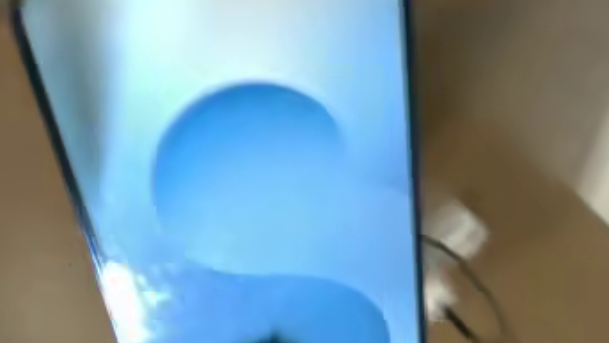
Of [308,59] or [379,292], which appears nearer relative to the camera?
[308,59]

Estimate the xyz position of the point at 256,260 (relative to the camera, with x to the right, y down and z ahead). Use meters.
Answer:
(-0.010, 0.019, 0.122)

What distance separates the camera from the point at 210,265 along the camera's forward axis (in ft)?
0.39

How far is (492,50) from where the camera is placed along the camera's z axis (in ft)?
1.16

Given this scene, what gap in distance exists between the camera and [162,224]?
0.374ft

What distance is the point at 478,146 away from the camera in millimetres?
464

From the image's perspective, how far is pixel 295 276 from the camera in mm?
127

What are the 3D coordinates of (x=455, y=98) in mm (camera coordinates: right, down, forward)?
(94, -45, 372)

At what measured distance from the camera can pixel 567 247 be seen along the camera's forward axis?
35.53 inches

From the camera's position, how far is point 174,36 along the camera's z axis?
0.330 ft

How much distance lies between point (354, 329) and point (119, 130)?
71 mm

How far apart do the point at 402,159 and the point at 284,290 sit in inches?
1.51

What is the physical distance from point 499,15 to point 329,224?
24.7 cm

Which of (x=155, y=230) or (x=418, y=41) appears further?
(x=418, y=41)

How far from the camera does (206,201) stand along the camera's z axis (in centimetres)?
11.4

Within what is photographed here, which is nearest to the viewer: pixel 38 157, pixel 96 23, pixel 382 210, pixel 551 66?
pixel 96 23

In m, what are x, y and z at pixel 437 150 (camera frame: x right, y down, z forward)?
(0.094, -0.014, 0.417)

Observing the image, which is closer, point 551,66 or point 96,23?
point 96,23

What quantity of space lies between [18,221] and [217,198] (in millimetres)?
142

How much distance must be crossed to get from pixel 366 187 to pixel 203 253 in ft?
0.12

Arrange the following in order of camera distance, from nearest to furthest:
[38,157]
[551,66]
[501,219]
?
1. [38,157]
2. [551,66]
3. [501,219]

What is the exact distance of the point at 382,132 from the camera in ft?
0.39
